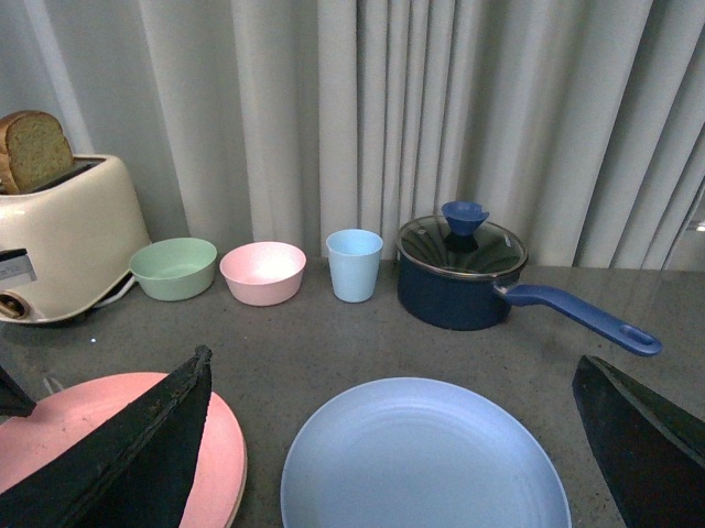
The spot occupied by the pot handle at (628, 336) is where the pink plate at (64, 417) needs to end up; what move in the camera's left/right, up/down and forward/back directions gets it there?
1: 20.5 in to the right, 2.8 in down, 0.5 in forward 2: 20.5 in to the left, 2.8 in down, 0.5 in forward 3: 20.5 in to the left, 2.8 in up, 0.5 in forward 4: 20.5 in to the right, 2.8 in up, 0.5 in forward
4

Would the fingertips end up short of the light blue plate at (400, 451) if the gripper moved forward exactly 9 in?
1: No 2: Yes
1

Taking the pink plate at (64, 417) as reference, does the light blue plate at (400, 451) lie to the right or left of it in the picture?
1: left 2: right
2

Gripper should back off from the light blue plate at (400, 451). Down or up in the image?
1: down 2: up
2

